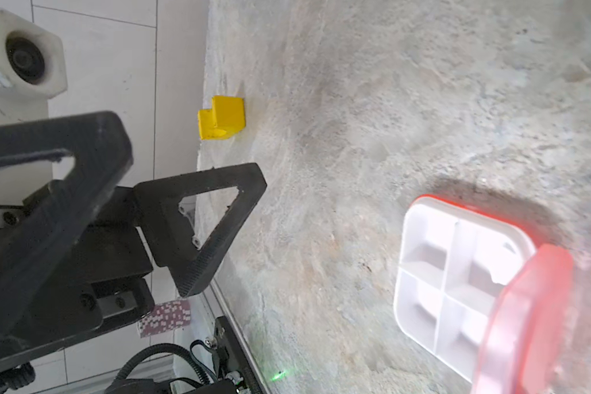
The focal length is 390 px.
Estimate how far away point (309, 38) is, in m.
0.285
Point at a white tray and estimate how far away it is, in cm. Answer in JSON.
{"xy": [464, 251], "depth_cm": 17.9}
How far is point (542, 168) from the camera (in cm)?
15.2
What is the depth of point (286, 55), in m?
0.315
